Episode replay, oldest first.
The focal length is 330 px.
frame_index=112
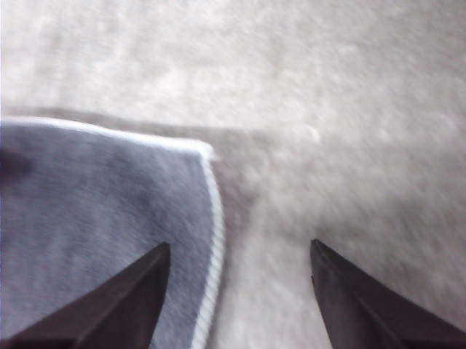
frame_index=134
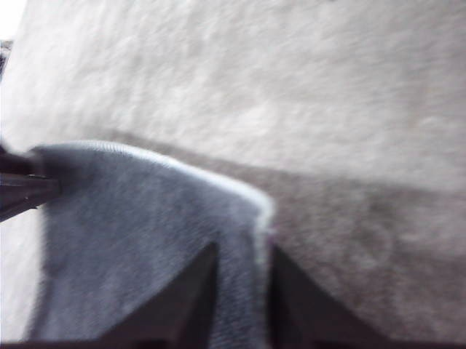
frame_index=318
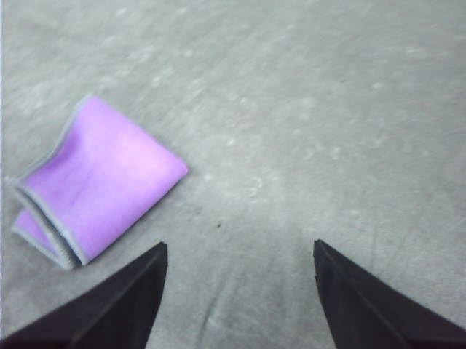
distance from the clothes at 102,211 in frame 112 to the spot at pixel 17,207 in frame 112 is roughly 11 centimetres
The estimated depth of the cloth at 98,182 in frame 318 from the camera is 32 centimetres.
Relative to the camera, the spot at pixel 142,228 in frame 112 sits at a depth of 18 centimetres.
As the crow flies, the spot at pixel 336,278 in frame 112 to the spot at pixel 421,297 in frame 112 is 3 centimetres.
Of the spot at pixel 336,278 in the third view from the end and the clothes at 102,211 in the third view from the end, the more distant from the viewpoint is the clothes at 102,211 in the third view from the end.
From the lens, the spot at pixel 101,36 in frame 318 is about 51 centimetres away.
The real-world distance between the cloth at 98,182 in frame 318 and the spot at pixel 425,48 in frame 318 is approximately 43 centimetres.
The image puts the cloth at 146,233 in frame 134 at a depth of 19 centimetres.
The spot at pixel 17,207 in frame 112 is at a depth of 26 centimetres.
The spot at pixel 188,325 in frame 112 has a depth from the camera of 15 centimetres.
